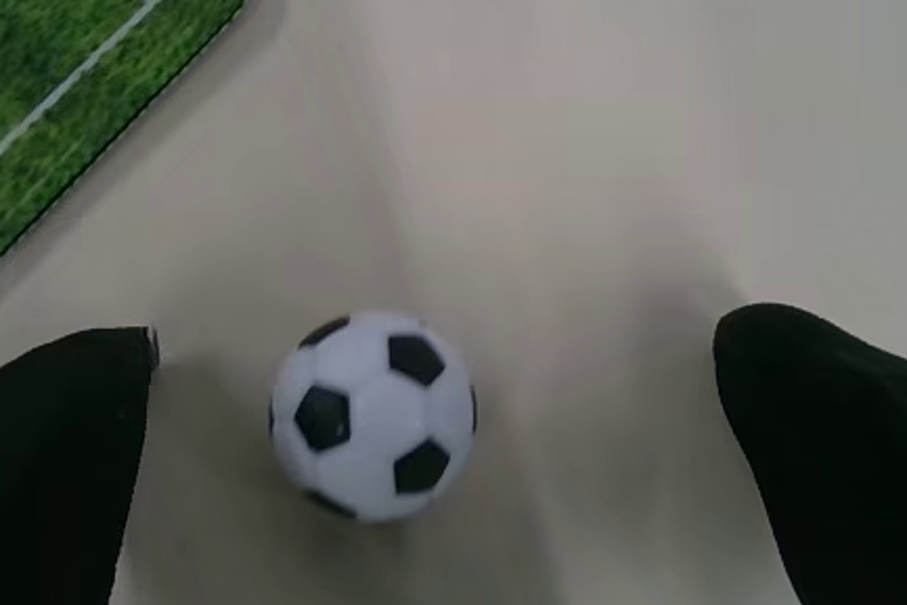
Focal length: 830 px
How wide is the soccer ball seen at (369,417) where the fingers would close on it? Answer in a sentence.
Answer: The span of the soccer ball seen at (369,417) from edge to edge is 0.024 metres.
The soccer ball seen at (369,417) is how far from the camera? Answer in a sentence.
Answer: The soccer ball seen at (369,417) is at a depth of 0.088 metres.
